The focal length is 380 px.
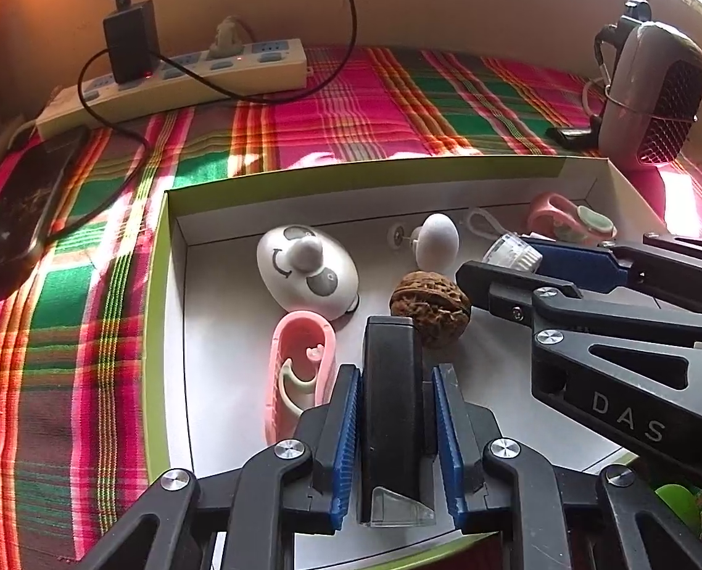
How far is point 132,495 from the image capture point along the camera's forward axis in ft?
0.344

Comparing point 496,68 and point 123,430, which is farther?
point 496,68

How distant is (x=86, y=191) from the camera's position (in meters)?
0.202

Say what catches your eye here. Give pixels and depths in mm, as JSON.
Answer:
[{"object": "walnut", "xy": [430, 307], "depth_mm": 132}, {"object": "white tray", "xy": [223, 230], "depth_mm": 167}, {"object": "small white ball", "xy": [439, 239], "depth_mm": 151}, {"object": "panda-faced white egg", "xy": [306, 270], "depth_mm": 139}]

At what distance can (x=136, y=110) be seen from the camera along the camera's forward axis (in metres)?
0.255

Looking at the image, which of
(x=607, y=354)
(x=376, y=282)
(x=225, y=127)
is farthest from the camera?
(x=225, y=127)

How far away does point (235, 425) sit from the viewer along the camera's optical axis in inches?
4.86

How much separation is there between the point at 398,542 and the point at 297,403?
0.057 meters

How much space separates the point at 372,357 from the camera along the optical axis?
0.362ft

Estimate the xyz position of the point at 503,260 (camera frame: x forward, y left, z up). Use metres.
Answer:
(0.143, -0.061, 0.010)

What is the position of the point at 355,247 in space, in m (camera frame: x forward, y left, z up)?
(0.173, -0.002, 0.017)

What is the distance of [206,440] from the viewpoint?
0.119 metres

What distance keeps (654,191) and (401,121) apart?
8.78 inches

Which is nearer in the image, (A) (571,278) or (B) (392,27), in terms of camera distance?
(A) (571,278)

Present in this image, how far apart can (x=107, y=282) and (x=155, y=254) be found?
0.062 meters

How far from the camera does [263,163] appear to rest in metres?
0.210

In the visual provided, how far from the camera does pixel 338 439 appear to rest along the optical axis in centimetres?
8.4

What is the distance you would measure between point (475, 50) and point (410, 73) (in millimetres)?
142
